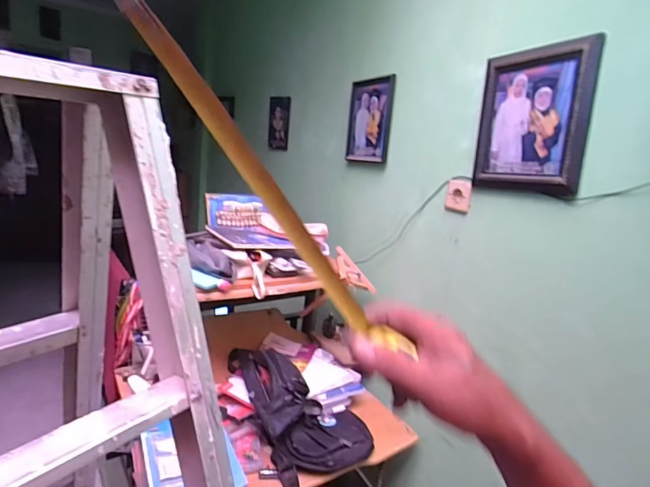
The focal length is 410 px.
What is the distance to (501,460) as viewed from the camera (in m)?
0.333

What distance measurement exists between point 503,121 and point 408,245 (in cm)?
45.9

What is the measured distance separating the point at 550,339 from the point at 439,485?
1.684 feet

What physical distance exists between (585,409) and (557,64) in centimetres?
77.7

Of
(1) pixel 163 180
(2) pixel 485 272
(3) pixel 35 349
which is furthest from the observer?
(2) pixel 485 272

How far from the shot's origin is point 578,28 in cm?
80.8

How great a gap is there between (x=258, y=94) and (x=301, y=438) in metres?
1.769

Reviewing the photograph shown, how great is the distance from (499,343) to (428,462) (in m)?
0.397

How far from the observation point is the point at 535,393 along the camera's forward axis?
108.8cm

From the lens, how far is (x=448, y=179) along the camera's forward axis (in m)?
1.131

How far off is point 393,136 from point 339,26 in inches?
21.83

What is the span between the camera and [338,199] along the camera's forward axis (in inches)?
62.55

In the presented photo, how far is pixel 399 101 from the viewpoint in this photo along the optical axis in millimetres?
1303

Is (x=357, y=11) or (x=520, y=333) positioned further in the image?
(x=357, y=11)

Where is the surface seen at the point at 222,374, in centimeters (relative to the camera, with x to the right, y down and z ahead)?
(-33.6, 42.9, 134.2)

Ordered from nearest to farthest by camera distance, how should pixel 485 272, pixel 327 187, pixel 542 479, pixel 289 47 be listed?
pixel 542 479, pixel 485 272, pixel 327 187, pixel 289 47

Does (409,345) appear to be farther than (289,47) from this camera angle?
No

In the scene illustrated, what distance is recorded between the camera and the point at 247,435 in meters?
1.119

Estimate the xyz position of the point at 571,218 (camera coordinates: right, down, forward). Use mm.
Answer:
(536, -55, 889)

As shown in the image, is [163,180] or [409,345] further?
[163,180]

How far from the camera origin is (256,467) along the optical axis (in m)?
1.039

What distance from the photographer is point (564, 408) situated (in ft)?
3.354

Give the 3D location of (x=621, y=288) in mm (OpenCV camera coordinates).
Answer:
(515, 77, 711)
